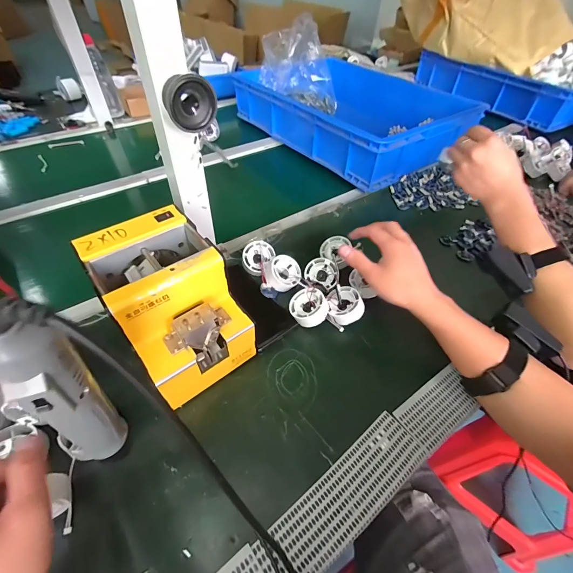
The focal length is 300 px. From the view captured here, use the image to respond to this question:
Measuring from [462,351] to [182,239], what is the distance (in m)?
0.369

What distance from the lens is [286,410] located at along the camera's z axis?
36.7 centimetres

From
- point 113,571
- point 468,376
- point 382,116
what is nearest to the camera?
point 113,571

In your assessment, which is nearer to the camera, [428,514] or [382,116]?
[428,514]

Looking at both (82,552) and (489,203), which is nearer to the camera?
(82,552)

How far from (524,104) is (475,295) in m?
0.823

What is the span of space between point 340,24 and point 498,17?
1251 mm

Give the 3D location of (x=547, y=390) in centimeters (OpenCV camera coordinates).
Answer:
(27.8, 11.0, 31.9)

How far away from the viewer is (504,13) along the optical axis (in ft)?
3.174

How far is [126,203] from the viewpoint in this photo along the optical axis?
1040 millimetres

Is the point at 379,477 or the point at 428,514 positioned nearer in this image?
the point at 379,477

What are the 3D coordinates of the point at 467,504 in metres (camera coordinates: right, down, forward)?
(0.474, 0.570, 0.785)

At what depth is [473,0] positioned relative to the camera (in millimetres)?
997

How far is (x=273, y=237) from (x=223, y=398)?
0.302 metres

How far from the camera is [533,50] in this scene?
3.123ft

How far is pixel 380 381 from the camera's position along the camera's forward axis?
442 millimetres

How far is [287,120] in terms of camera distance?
0.796 metres

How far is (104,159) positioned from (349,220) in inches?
31.90

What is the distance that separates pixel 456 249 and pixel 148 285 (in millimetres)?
549

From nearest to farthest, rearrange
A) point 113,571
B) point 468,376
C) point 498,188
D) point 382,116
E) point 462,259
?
point 113,571, point 468,376, point 498,188, point 462,259, point 382,116

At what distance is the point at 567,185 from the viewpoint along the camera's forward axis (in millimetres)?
611

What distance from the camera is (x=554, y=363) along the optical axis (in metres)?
0.335

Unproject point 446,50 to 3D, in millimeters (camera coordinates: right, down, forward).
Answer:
(559, -823, 1049)
